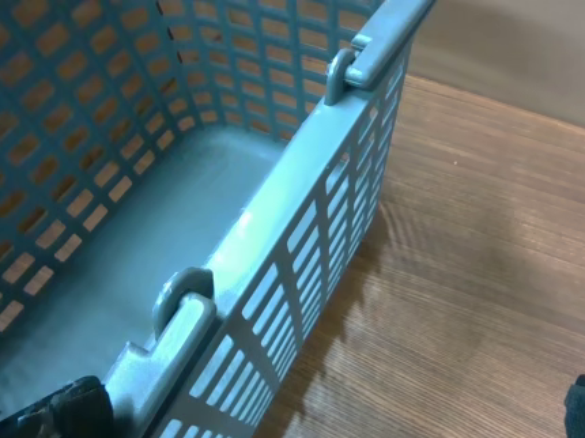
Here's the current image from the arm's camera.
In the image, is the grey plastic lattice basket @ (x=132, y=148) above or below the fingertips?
Above.
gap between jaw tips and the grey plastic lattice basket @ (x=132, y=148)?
0.409 m.
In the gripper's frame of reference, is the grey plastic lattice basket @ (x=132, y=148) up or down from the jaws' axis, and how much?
Down by 0.031 m.
